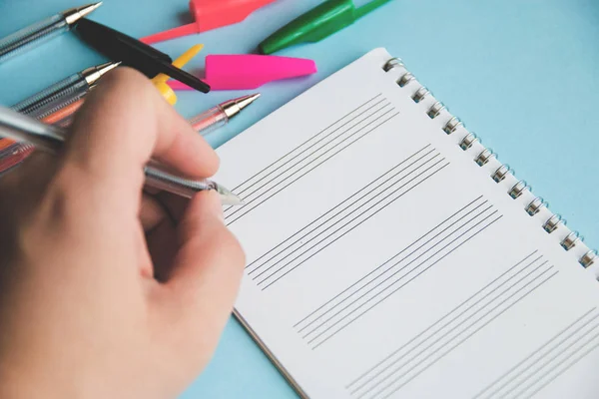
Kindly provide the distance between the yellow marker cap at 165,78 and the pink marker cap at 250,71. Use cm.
About 3.2 cm.
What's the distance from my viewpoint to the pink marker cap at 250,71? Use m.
About 0.365 m.
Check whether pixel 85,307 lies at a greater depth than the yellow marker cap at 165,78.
No.
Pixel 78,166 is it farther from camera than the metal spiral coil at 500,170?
No.
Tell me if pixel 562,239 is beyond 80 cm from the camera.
No.
